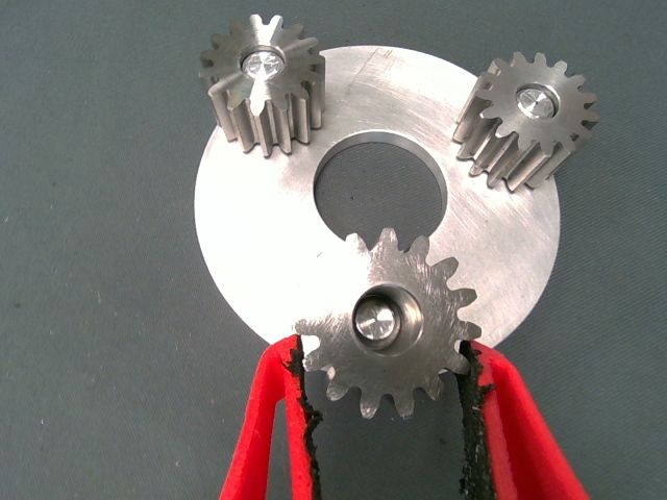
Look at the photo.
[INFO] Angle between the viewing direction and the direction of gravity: 18°
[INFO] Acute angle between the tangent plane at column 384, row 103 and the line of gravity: 88°
